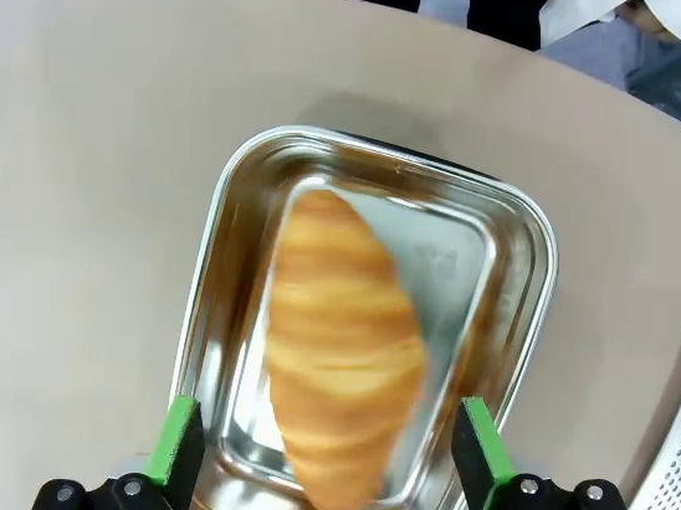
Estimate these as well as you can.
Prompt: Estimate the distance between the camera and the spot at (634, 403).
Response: Approximately 20.1 centimeters

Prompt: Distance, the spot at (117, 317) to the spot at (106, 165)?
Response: Approximately 8.4 centimeters

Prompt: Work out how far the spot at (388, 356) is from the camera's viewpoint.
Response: Approximately 16.9 centimeters

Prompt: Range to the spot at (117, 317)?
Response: Approximately 22.7 centimeters

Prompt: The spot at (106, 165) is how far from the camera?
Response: Approximately 21.9 centimeters

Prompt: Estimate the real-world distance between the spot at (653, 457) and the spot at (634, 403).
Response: Approximately 4.5 centimeters

